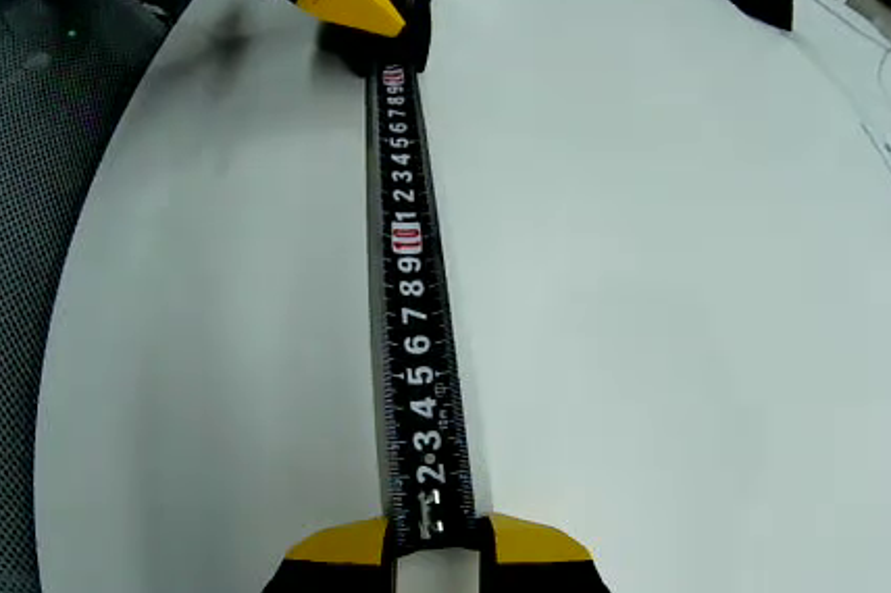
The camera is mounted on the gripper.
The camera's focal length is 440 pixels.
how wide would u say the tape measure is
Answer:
23 mm
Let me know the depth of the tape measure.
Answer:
106 mm
